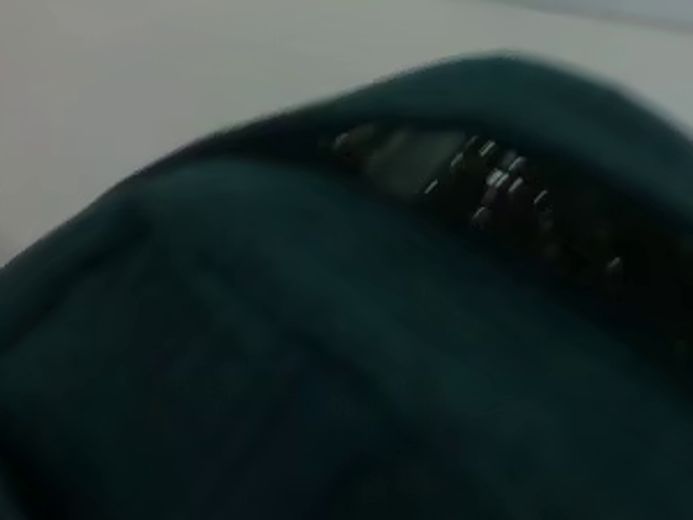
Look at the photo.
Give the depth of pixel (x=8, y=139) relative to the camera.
400 mm.
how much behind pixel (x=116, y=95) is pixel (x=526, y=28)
138 mm.
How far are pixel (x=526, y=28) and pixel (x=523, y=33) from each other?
4 mm.
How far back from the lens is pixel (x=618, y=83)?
583 mm.
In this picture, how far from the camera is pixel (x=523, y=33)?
566 mm.
